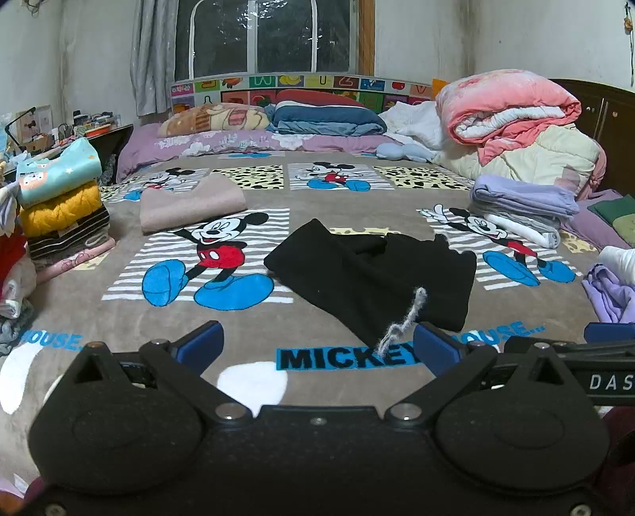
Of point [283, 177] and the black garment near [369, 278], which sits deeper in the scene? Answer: point [283, 177]
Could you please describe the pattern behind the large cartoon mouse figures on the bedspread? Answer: The large cartoon mice appear against panels of dark and white horizontal stripes.
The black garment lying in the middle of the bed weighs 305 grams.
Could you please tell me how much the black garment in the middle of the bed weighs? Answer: 305 grams
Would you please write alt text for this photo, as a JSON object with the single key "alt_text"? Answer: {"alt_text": "A bed with a cartoon mouse bedspread, a black garment laid out in the middle and stacks of folded clothes around it, seen past a black gripper."}
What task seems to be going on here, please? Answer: Folding and sorting laundry
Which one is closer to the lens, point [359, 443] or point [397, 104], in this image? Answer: point [359, 443]
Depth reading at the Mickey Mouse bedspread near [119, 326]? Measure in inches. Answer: 12.4
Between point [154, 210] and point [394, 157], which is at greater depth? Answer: point [394, 157]
